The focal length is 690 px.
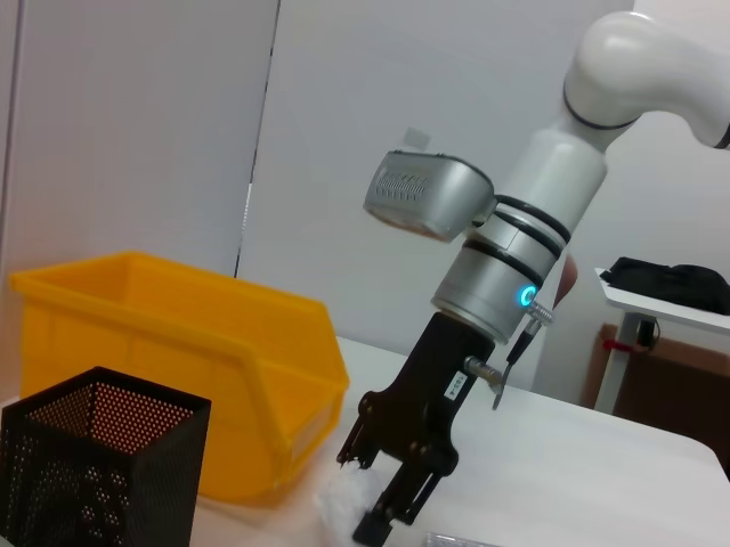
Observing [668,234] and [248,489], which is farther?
[668,234]

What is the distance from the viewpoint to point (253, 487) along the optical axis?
45.8cm

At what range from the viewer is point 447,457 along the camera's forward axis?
41.0cm

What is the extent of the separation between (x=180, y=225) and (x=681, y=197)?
235.3 centimetres

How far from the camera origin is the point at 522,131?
0.815m

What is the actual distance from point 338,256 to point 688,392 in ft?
6.906

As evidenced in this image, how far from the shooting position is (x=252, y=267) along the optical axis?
91.1 cm

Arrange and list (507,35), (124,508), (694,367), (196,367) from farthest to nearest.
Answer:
1. (694,367)
2. (507,35)
3. (196,367)
4. (124,508)

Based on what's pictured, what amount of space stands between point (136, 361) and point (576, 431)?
47.1cm

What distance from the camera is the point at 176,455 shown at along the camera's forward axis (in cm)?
33.9

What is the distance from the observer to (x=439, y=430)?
1.362ft

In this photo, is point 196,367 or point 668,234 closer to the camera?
point 196,367

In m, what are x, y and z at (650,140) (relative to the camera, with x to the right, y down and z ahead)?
(1.089, -0.506, 2.607)

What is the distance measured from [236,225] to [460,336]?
530 millimetres

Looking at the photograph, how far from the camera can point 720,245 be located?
103.63 inches

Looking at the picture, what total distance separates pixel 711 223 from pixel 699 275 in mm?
514

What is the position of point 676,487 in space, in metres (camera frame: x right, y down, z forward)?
(0.293, 0.194, 0.645)

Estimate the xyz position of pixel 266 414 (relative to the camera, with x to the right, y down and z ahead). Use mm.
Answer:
(-58, 88, 443)

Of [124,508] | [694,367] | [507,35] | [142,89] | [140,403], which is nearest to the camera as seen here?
[124,508]

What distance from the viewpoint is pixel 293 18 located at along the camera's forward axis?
0.845 m

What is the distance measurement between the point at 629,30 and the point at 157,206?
46.5cm

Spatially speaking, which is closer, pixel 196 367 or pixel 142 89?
pixel 196 367

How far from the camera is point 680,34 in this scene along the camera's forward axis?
1.319 feet
